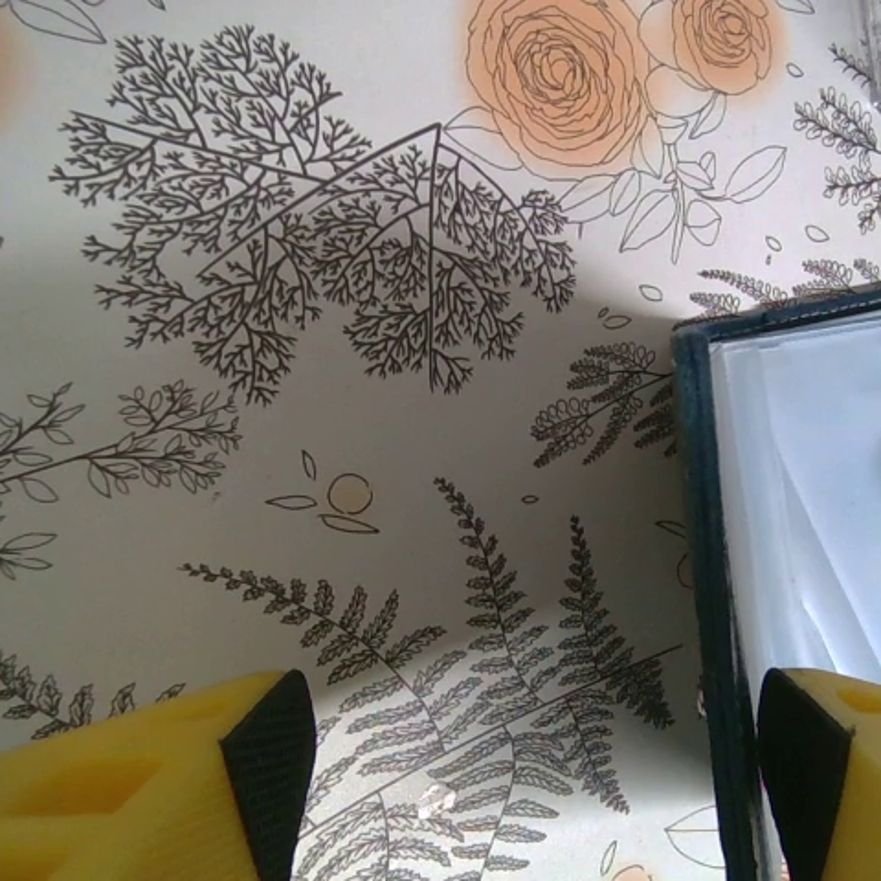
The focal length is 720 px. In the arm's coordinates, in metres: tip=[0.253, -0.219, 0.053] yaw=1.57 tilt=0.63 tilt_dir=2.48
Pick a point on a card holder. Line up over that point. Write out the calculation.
Card holder: pixel (848, 533)
Going straight down, the gripper lands at: (448, 638)
Gap right in the image ≈ 0.088 m
Gap up in the image ≈ 0.015 m
Image right, in the arm's axes = (cos(yaw), sin(yaw)) = (cos(1.57), sin(1.57)) = (0.001, 1.000)
Image up, in the arm's axes = (-sin(yaw), cos(yaw)) = (-1.000, 0.001)
Move = gap right × image right + gap up × image up = 0.088 × (0.001, 1.000) + 0.015 × (-1.000, 0.001) = (-0.015, 0.088) m
Target = tip + move = (0.253, -0.219) + (-0.015, 0.088) = (0.238, -0.131) m
Distance to move = √((-0.015)² + 0.088²) = 0.089 m
Lined up before moving (within 0.02 m)? 0.089 ≥ 0.02, so no
